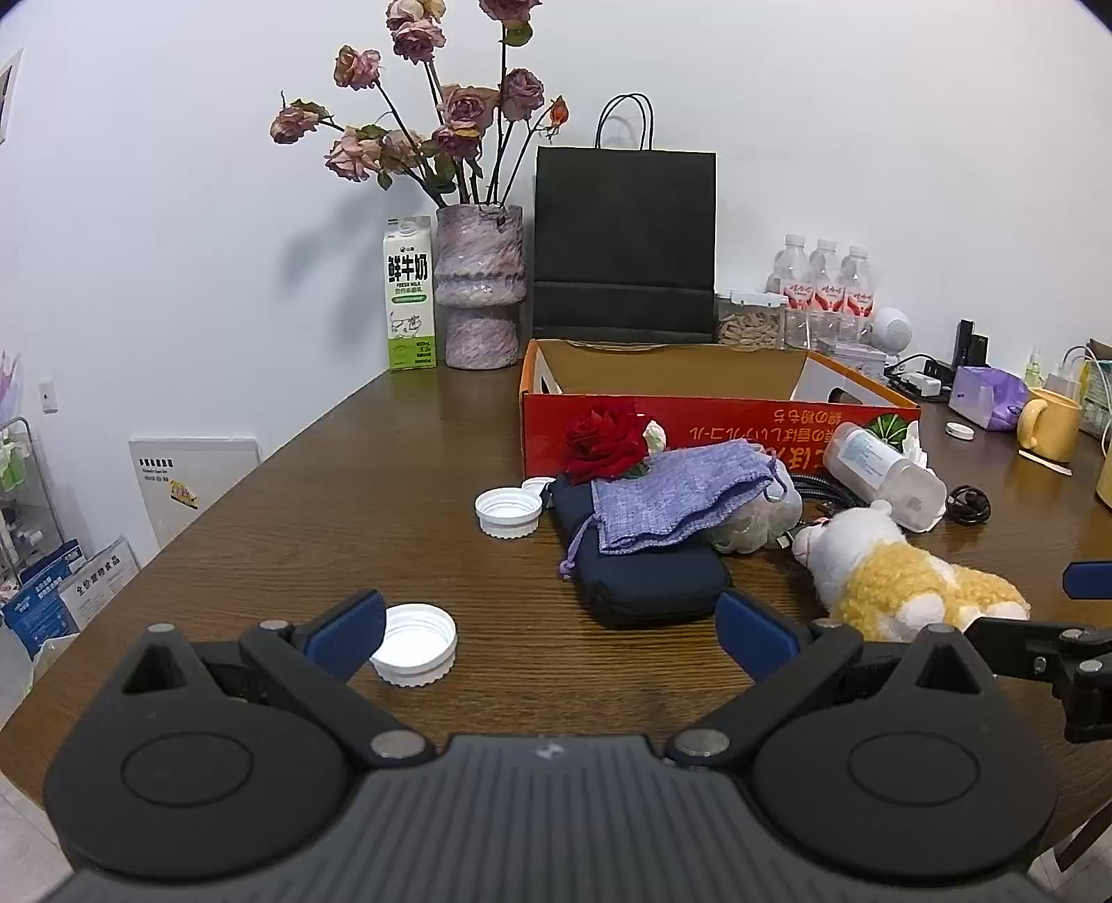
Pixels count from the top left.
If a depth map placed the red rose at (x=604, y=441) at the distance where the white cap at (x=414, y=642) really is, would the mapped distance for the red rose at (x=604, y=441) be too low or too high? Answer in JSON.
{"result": "too low"}
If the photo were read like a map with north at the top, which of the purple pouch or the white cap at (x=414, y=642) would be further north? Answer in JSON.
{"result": "the purple pouch"}
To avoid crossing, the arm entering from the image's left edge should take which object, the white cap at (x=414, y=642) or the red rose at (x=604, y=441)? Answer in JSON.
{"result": "the white cap"}
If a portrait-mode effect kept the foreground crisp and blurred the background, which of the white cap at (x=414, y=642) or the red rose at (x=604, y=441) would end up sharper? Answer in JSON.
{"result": "the white cap"}
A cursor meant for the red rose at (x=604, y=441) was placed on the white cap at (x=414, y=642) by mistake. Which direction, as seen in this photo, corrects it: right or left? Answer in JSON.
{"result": "right"}
